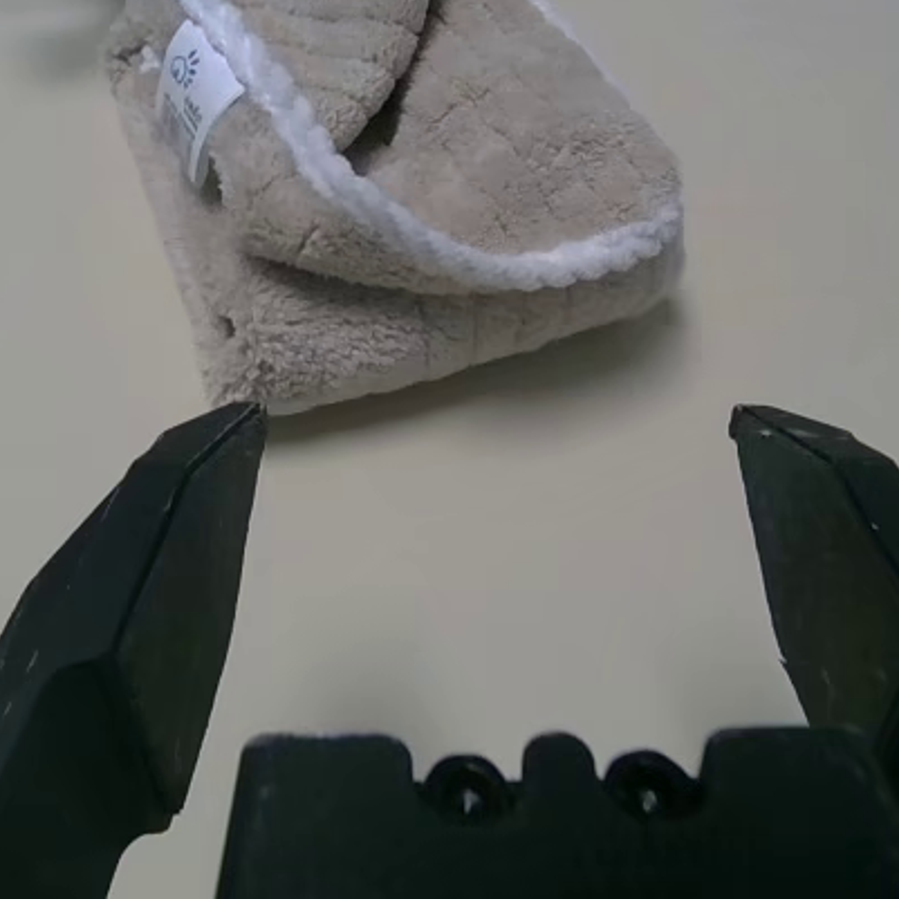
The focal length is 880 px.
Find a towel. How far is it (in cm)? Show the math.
Location: (418, 160)
Opposite edges: (132, 155), (555, 20)
Span in the image = sqrt((555 - 132)**2 + (155 - 20)**2) = 444 px
Physical span ~ 13.0 cm
Depth = focal length * physical span / span in the image = 880 * 13.0 / 444 = 25.8 cm
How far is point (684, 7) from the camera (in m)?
0.360
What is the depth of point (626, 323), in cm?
24.8
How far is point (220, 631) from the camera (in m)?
0.106
